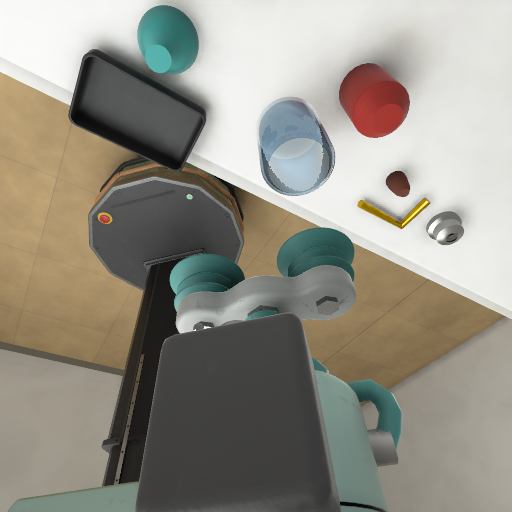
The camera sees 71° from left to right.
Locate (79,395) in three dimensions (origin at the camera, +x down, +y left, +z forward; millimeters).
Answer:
(845, 1070, 2164)

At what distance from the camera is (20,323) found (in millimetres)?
1964

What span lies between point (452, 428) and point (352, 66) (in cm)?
248.0

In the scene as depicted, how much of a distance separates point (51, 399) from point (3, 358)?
1.216 feet

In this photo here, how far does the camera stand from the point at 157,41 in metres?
0.318

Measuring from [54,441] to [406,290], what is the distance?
2.089m

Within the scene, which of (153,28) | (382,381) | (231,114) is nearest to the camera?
(153,28)

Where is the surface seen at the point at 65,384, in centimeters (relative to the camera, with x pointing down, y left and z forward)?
(77.9, 115.5, 216.4)

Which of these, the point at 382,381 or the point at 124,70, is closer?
the point at 124,70

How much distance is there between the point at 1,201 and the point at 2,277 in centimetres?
47.1

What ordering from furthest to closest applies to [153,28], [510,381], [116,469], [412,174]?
[510,381], [116,469], [412,174], [153,28]

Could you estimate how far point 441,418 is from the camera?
2.284 metres

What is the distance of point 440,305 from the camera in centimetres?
205.8

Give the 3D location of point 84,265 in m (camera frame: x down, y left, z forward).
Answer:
(0.045, 0.819, 1.705)

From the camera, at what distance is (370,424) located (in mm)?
2743

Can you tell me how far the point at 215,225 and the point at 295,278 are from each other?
45.44 inches

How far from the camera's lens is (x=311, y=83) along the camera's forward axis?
39.1cm

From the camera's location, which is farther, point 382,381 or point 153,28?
point 382,381

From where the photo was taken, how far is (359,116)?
34.9 centimetres

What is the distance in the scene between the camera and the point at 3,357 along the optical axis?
6.846 ft

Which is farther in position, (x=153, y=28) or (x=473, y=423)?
(x=473, y=423)

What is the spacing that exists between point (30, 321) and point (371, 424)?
8.017 ft

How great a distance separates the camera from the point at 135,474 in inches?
32.08
